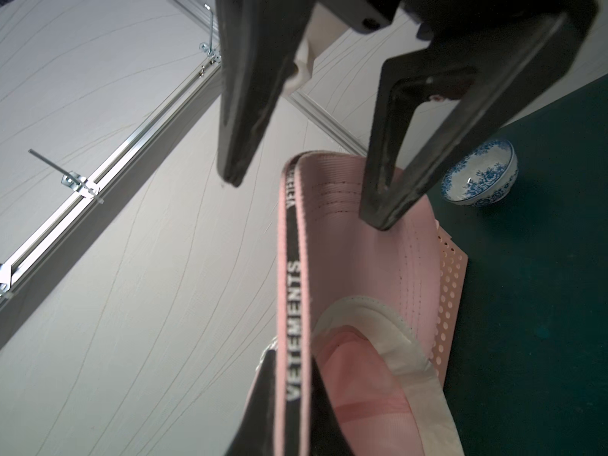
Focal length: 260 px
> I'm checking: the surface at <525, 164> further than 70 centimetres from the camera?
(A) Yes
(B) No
B
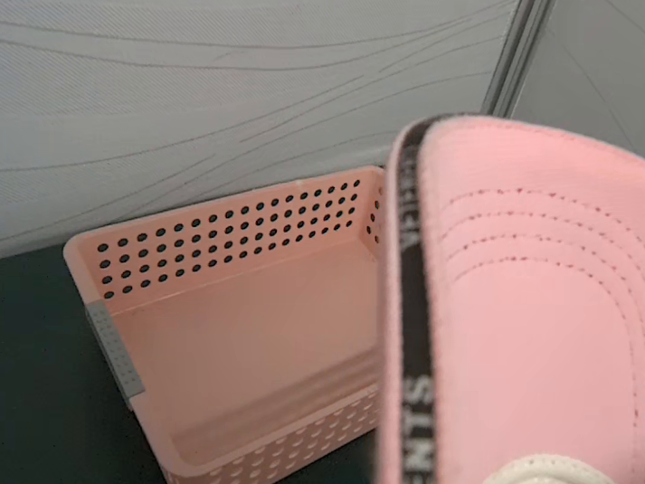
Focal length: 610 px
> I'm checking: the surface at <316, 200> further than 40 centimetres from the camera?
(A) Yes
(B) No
A
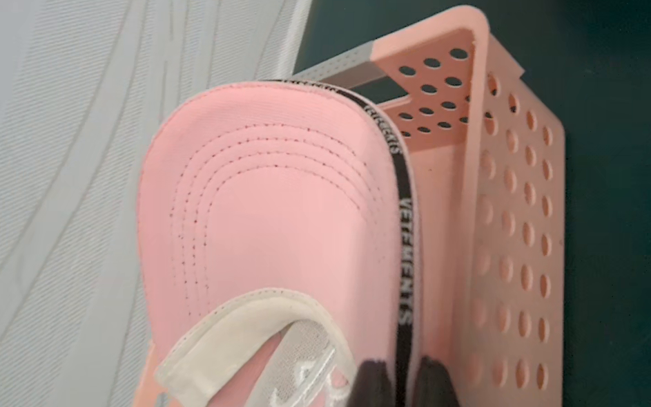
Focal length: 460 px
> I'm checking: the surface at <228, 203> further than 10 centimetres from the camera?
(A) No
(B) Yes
B
